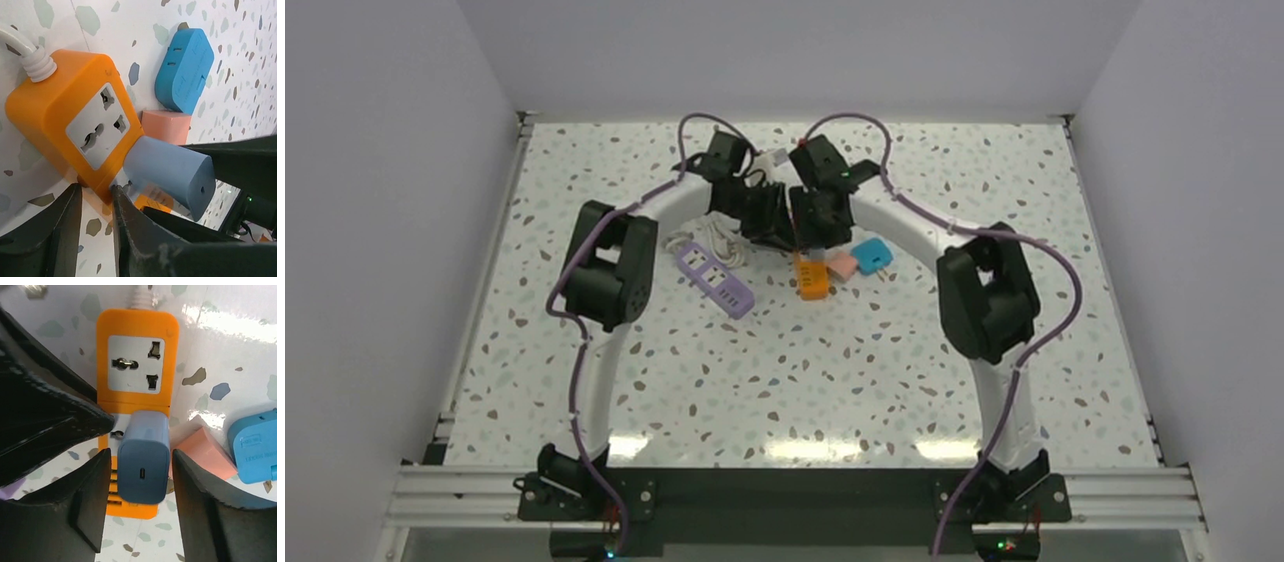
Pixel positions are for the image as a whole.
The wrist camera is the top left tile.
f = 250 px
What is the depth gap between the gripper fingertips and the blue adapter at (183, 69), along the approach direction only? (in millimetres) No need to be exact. 96
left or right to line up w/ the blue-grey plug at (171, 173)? right
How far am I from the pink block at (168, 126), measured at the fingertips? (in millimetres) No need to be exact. 74
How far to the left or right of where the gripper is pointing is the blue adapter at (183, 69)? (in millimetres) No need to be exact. 67 right
